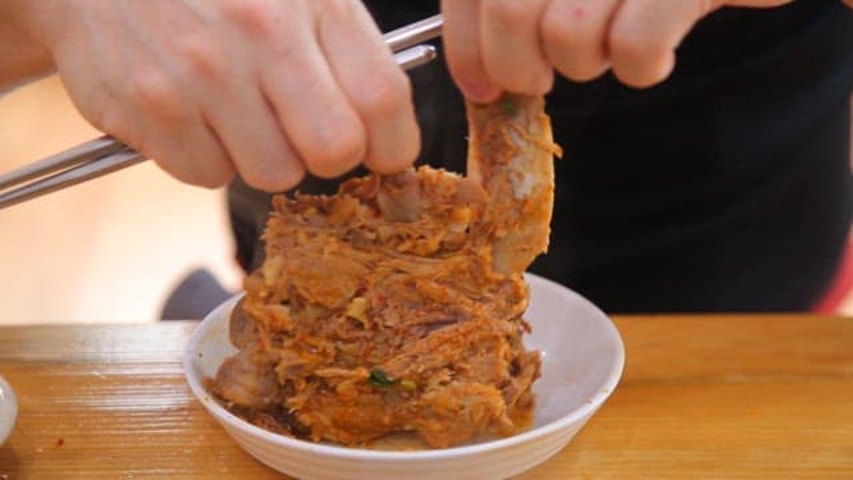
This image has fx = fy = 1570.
Give me the range from the camera to the bowl rim at column 411, row 454. Answer in cm. Answer in a sentence.
It's about 52.9cm away.
How far into the scene is the shredded meat at column 401, row 296, counting from the camera? Answer in cm. Tell me briefly.
Roughly 57.0cm.
From where this photo was taken, how far away is the surface at column 253, row 114? Answer in cm. Tell me briefly.
Estimated at 52.0cm.
Give me the range from the camera to the surface at column 505, row 368. Answer in cm. Tell me briefly.
Looks like 56.7cm.
Less than 100cm from the camera: is that where the surface at column 637, row 130 is?
Yep
The surface at column 696, row 368: more than 200cm from the lens or not?
Nope
